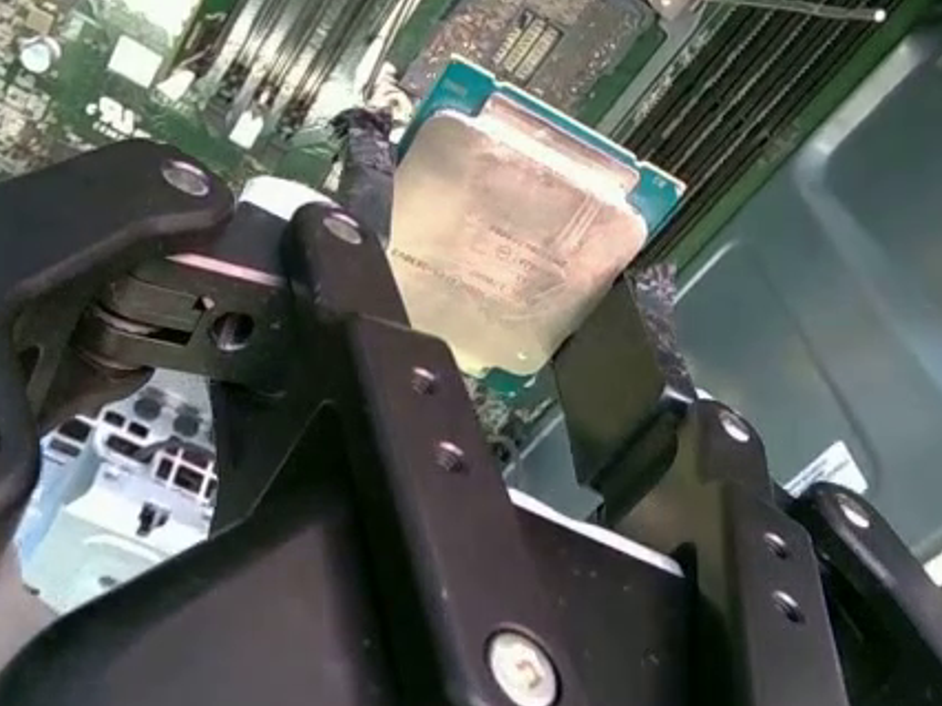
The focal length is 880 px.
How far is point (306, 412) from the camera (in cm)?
9.1
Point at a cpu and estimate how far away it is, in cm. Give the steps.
Position in the image: (522, 211)
Edge pixels: (395, 170), (602, 293)
Apparent size = √((602 − 395)² + (293 − 170)²) = 241 px
Physical size ≈ 4.1 cm
Depth = focal length × physical size / apparent size = 880 × 4.1 / 241 = 15.0 cm
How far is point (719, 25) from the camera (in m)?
0.253
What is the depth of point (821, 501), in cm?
11.2
